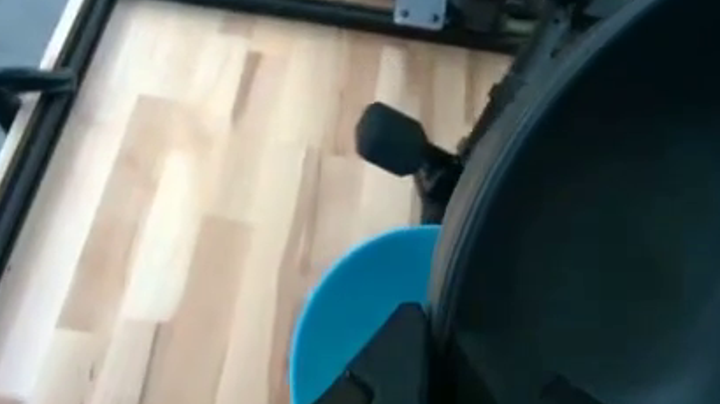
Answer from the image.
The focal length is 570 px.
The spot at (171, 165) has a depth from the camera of 50.5cm.
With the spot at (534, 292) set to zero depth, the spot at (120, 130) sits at 39.3cm.
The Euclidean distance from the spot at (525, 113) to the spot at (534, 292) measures 4.9cm.
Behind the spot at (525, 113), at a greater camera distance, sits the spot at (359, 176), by 42.5cm.
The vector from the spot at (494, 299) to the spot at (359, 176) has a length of 40.2cm.
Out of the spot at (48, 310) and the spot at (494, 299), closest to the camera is the spot at (494, 299).
